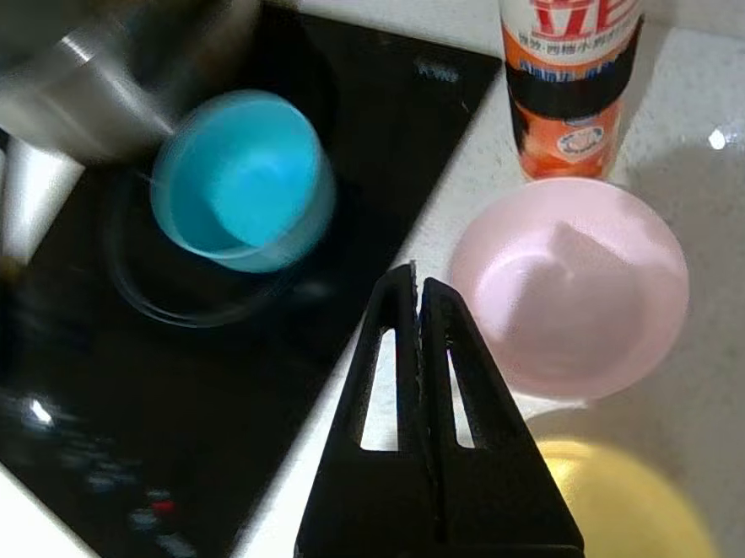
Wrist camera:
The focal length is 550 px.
The light blue bowl at (x=244, y=186) is approximately 12.4 centimeters in width.
Of the yellow bowl at (x=649, y=549) and the light blue bowl at (x=244, y=186), the shallower in depth is the yellow bowl.
